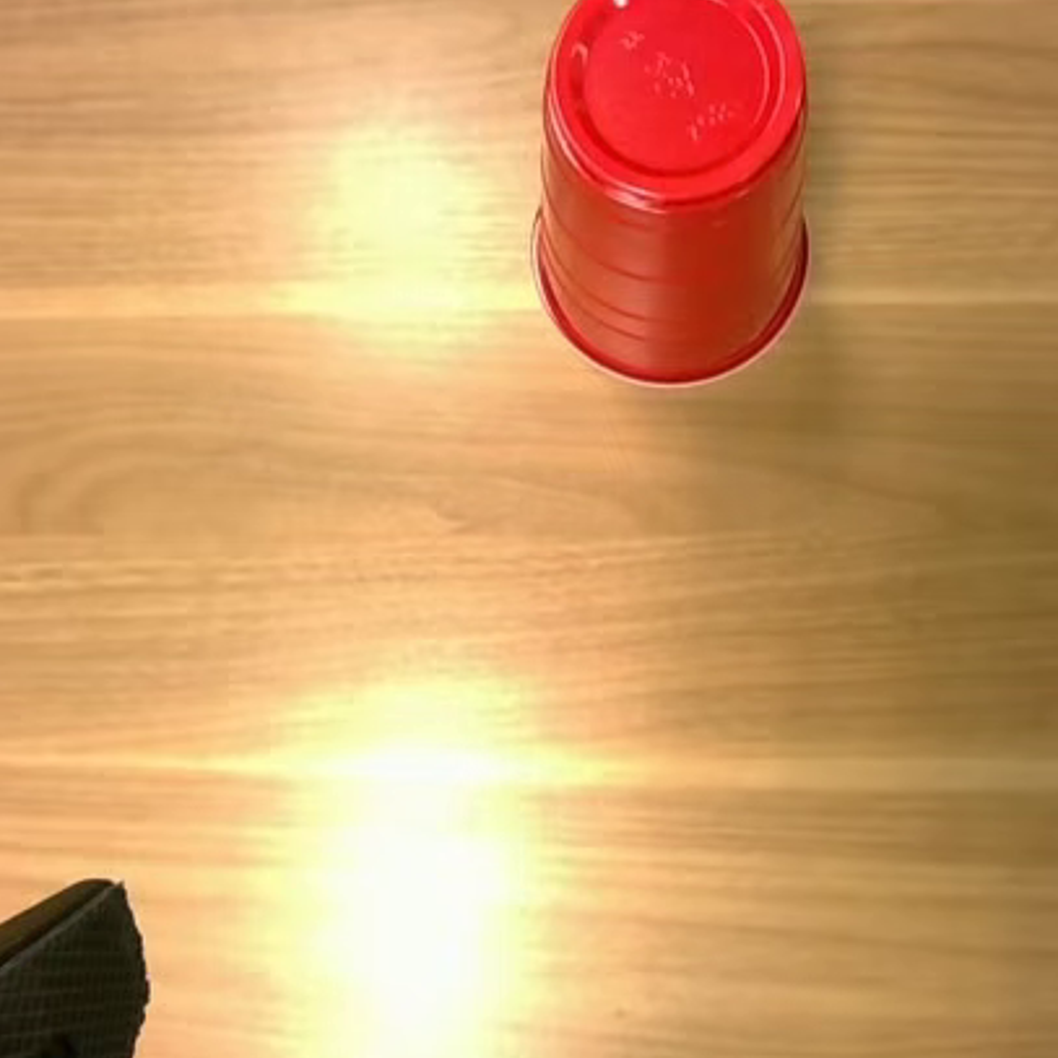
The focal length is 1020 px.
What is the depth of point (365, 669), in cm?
35.0
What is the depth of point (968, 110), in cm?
35.0
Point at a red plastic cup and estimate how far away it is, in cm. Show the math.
Location: (669, 227)
Opposite edges: (544, 179), (801, 179)
Size in pixels = 801 - 544 = 257 px
Real size ≈ 6.7 cm
Distance = focal length × real size / size in pixels = 1020 × 6.7 / 257 = 26.6 cm
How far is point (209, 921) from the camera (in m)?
0.349
